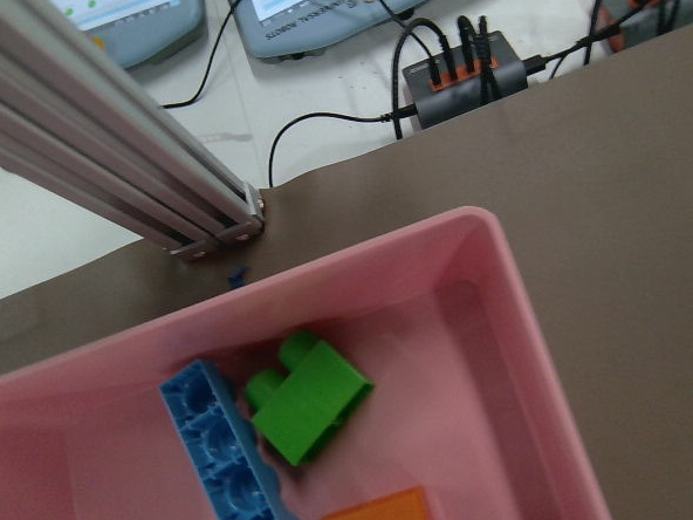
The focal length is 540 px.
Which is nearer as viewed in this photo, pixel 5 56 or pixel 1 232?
pixel 5 56

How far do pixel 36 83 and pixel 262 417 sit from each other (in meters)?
0.210

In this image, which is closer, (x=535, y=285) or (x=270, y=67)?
(x=535, y=285)

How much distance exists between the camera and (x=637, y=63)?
355mm

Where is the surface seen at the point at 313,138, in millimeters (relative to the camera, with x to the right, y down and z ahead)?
(-32, -116, 521)

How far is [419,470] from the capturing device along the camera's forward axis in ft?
1.061

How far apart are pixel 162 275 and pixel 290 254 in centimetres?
9.9

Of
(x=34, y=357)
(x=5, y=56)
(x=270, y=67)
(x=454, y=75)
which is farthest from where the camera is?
(x=270, y=67)

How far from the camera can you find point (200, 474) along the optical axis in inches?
12.72

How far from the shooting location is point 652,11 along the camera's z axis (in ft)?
1.430

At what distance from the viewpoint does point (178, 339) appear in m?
0.303

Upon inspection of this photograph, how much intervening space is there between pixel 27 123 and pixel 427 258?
19.4 cm

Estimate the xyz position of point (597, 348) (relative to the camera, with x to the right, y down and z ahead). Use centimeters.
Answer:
(14.9, 5.2, 31.7)

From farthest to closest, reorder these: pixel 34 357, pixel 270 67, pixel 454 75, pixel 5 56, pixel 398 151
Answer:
pixel 270 67 > pixel 454 75 > pixel 34 357 > pixel 398 151 > pixel 5 56

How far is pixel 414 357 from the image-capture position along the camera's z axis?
0.341 m

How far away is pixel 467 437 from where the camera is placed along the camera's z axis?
1.052 ft

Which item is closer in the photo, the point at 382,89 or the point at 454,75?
the point at 454,75

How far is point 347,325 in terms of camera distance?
0.357m

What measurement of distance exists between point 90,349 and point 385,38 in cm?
39.9

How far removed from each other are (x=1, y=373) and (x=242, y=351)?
0.650ft

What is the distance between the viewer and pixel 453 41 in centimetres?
51.2

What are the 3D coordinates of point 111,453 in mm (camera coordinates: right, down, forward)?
(-161, 133, 373)

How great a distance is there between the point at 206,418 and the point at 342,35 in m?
0.366
